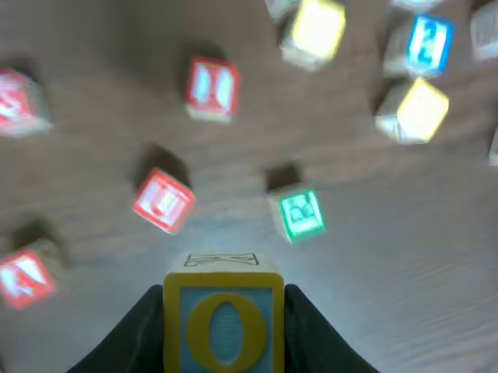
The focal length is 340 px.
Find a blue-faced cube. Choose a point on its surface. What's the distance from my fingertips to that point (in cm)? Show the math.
Where the fingertips would meet: pixel (214, 306), depth ~ 9.5 cm
Blue-faced cube: pixel (222, 286), depth ~ 8.0 cm
Forward = object depth - fingertip depth = 8.0 - 9.5 = -1.5 cm
Right of the fingertips ~ 0.2 cm
Down from the fingertips ~ -1.0 cm
Straight-line distance = sqrt(forward**2 + right**2 + down**2) = sqrt((-1.5)**2 + 0.2**2 + (-1.0)**2) = 1.8 cm
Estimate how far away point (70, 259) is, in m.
0.243
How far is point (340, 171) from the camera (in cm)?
25.9
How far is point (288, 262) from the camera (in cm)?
26.2
